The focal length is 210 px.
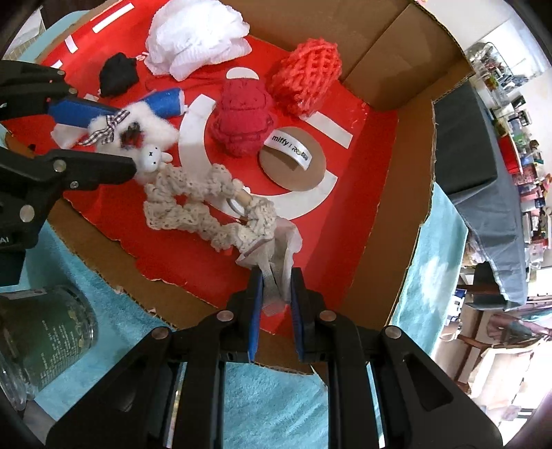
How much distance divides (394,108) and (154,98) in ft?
0.780

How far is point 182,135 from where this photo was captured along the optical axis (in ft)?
0.466

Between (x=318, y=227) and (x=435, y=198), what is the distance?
0.649 feet

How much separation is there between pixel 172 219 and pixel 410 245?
0.129 meters

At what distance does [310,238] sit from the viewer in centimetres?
15.8

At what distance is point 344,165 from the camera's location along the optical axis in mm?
180

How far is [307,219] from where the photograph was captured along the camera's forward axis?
160mm

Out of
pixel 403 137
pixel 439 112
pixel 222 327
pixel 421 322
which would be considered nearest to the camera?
pixel 222 327

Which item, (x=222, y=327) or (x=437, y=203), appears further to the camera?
(x=437, y=203)

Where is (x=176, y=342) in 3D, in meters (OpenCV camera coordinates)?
(-0.037, 0.046, 0.065)

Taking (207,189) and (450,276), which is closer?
(207,189)

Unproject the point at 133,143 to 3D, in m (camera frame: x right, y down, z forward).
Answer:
(-0.091, -0.050, 0.109)

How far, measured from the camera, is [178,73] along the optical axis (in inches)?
5.25

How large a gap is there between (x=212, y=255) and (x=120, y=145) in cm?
9.2

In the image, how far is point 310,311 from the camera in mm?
81

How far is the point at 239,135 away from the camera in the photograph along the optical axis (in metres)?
0.130

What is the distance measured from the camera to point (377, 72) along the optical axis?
0.162 meters

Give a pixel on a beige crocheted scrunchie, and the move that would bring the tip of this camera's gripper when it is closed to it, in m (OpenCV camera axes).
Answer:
(193,207), offset (-0.046, -0.044, -0.016)
